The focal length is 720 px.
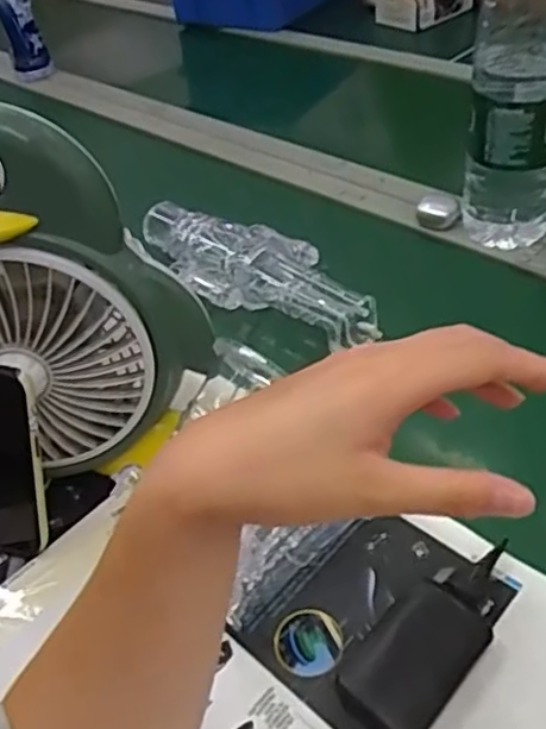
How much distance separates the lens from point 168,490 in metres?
0.276

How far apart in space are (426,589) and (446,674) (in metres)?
0.052

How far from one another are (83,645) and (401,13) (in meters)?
1.200

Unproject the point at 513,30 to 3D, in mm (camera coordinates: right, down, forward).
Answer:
(218, -303, 649)

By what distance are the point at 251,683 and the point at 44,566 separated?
175 millimetres

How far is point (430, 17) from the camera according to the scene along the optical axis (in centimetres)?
124.4

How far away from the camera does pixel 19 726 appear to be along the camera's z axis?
35.7 centimetres

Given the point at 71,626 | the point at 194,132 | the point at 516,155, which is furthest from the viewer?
the point at 194,132

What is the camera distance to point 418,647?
0.445 metres

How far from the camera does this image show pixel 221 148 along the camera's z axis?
1.037m

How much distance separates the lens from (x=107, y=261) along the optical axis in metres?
0.466

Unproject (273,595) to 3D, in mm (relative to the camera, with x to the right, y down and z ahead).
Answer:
(0, 152, 490)

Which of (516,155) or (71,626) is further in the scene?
(516,155)

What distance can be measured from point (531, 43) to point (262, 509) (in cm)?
57.4

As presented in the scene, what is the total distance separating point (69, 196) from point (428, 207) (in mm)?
468

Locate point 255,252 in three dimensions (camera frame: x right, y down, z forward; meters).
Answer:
(-0.018, -0.110, 0.706)

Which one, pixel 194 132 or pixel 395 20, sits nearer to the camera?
pixel 194 132

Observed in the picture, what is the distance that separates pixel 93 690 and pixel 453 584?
22.8 cm

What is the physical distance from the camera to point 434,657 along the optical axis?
443 mm

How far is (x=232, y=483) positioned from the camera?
0.265 m

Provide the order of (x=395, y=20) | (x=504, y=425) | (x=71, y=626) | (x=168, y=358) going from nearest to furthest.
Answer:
(x=71, y=626) → (x=168, y=358) → (x=504, y=425) → (x=395, y=20)

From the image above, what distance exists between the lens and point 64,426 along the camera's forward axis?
1.737ft

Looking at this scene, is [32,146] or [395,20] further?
[395,20]
